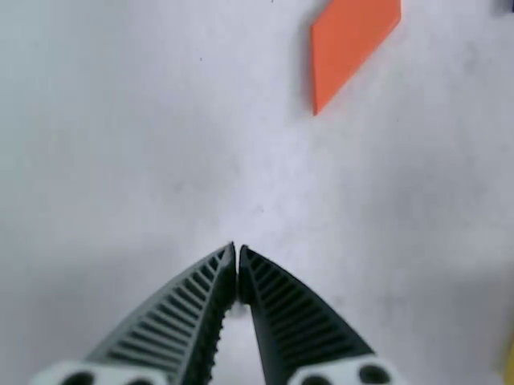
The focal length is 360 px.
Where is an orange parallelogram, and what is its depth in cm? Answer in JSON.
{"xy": [350, 28], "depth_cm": 13.8}
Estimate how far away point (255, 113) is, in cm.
15.3
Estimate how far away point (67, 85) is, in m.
0.16
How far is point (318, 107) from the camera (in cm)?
14.4
